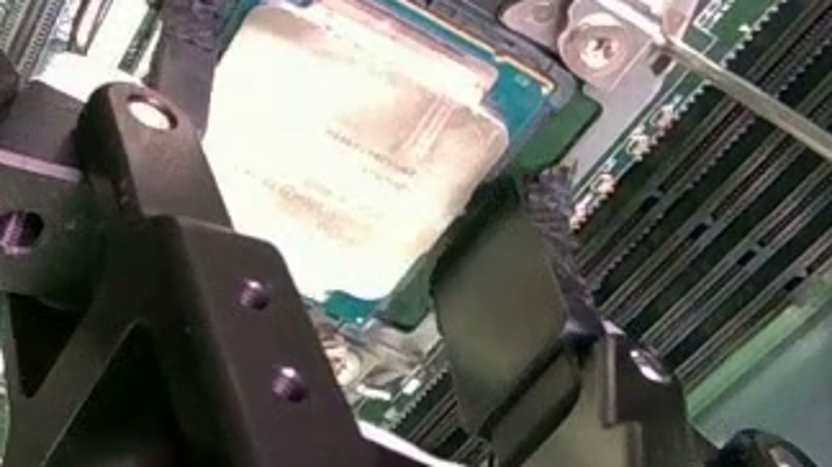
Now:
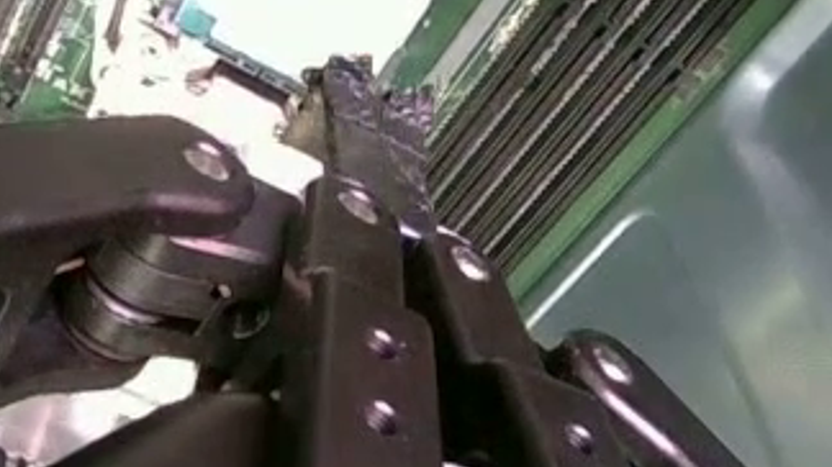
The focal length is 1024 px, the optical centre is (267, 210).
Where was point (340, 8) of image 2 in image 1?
[345, 206]
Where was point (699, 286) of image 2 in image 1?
out of view
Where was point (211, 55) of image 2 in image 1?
hidden
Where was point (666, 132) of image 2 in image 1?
[774, 343]
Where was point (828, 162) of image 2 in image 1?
out of view
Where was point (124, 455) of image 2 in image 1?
on the gripper
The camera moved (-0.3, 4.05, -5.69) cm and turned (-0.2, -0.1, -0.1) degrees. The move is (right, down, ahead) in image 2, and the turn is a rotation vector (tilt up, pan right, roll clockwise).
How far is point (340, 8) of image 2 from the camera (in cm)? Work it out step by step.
In image 1: (345, 206)
Lens distortion: small
Without the rotation = (345, 206) rotated by (0.2, 0.1, 0.1) degrees = (347, 203)
Parallax in y = 203 − 8 = 195 px
Pixels from centre = 203 − 210 = -7 px
Depth = (focal length × move down − pixels from centre × move ahead) / parallax = (1024 × 4.05 − (-7) × (-5.69)) / 195 = (4147.2 − 39.83) / 195 = 4107.37 / 195 = 21.1 cm
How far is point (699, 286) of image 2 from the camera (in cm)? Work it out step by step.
In image 1: out of view, so can't triangulate
Depth by eye ≈ 20.8 cm
